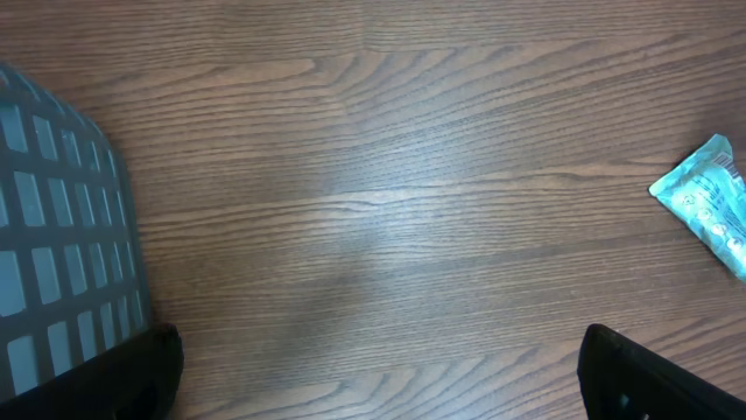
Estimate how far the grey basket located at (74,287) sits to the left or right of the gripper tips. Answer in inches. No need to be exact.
left 6

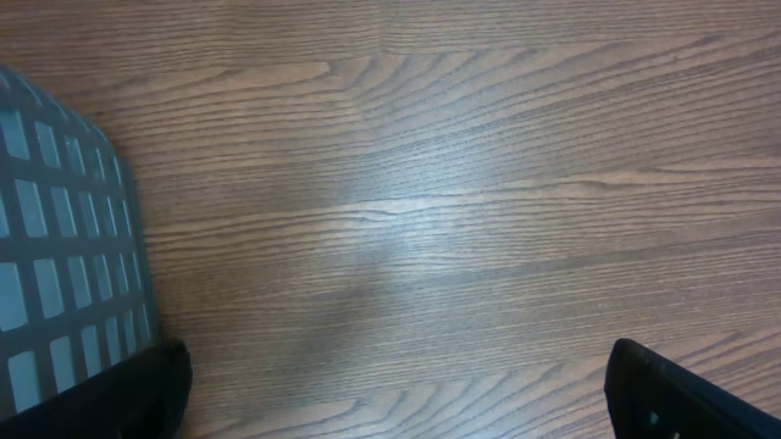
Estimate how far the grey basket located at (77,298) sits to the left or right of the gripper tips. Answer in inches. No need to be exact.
left 6

